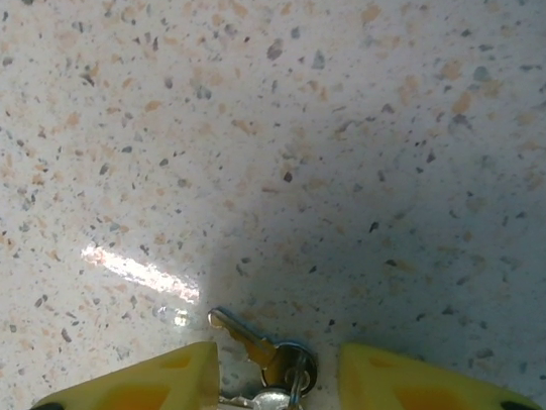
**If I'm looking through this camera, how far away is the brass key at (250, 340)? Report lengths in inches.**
3.8 in

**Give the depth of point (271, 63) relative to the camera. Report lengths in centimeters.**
8.7 cm

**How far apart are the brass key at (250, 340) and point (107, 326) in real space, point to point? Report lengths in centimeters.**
4.0 cm

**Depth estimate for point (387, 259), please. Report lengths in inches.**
3.5 in

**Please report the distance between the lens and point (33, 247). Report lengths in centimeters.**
10.5 cm

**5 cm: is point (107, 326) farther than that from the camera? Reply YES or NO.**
YES

